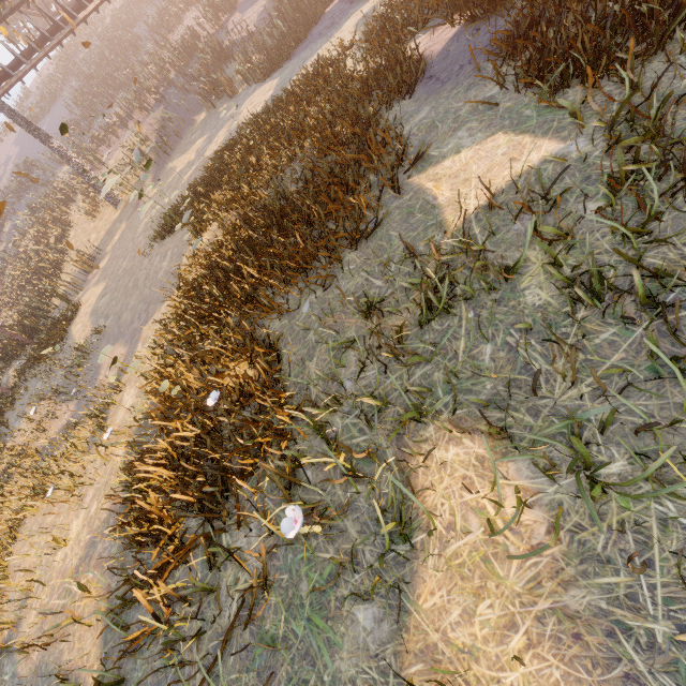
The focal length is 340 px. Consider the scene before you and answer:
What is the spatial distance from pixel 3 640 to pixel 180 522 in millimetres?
3956

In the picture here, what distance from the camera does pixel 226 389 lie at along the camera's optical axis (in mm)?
4172

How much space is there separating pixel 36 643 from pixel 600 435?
6486 millimetres

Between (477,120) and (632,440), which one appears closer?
(632,440)

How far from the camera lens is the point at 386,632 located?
2.08 meters

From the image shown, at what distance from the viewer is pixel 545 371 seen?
2.28 meters

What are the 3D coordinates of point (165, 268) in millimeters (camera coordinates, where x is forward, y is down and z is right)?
(9719, -2111, -5026)

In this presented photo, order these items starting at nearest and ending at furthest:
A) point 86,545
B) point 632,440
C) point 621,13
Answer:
point 632,440
point 621,13
point 86,545

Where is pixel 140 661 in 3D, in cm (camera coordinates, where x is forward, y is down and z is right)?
(308, 287, -182)

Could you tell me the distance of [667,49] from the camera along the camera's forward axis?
3.01 m

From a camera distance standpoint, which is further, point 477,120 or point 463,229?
point 477,120

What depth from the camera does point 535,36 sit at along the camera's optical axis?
395cm

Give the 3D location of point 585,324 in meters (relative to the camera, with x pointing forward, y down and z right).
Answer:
(2.27, -0.12, 1.61)

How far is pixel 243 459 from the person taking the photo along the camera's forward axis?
3406mm

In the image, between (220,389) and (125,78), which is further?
(125,78)

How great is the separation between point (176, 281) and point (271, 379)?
5097 millimetres

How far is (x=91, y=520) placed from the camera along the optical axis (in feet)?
16.2

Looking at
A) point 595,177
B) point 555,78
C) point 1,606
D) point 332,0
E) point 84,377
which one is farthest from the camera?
point 332,0

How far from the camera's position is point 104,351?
3939mm

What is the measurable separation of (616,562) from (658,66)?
395cm

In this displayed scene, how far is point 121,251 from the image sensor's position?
50.2 feet

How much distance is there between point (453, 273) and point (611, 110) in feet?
6.45

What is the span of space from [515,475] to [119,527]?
3938 millimetres
